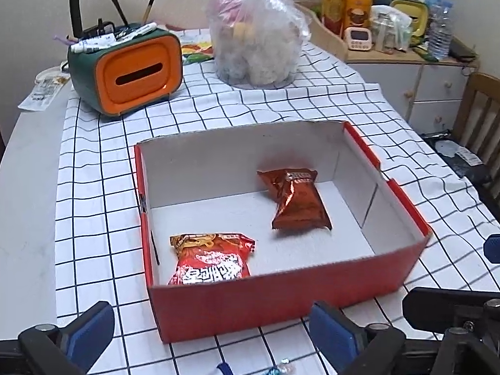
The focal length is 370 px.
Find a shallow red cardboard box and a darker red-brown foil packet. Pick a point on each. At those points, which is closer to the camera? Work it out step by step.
Shallow red cardboard box: at (280, 302), depth ≈ 33.2 cm
Darker red-brown foil packet: at (297, 202), depth ≈ 43.5 cm
Depths: 33.2 < 43.5
Answer: shallow red cardboard box
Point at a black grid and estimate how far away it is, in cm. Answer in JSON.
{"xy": [99, 197], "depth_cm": 51.5}
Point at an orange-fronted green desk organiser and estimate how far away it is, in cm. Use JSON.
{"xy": [129, 77], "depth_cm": 62.2}
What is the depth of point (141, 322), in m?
0.38
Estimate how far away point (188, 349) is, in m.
0.36
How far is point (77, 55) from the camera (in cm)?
58.2
